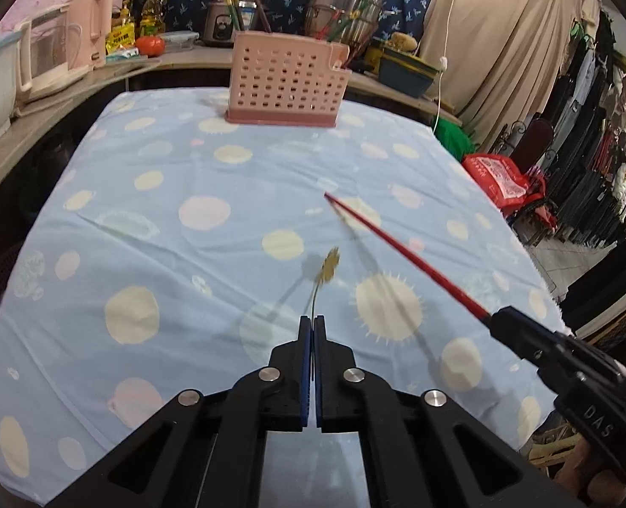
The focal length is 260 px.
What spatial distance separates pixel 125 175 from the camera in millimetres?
230

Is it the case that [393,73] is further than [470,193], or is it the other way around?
[393,73]

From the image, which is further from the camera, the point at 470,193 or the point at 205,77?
the point at 205,77

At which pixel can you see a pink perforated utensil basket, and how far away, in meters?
[286, 87], 0.327 meters

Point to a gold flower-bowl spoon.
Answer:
(328,266)

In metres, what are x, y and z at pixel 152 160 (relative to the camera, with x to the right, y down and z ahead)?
(-0.191, -0.112, 0.255)

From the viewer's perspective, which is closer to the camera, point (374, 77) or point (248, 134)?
point (248, 134)

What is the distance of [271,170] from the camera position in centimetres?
28.4

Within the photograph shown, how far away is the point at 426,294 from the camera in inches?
8.67

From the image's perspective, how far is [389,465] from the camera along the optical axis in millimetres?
42

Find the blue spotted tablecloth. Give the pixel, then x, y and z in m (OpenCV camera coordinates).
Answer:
(162, 243), at (-0.123, -0.009, 0.190)

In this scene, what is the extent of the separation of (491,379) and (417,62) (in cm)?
88.5

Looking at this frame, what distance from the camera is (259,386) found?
7.0 cm

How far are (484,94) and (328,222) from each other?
1.406 m

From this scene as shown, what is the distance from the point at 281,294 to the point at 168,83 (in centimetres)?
75.6

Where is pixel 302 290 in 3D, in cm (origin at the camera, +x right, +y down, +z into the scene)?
(-0.8, 2.8, 19.5)

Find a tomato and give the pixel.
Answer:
(150,44)

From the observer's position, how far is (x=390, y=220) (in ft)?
0.899

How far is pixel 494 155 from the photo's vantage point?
1017 millimetres

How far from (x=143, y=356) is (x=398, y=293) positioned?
20.2 centimetres

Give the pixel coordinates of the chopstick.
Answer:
[411, 256]

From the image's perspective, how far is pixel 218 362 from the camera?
0.480 ft
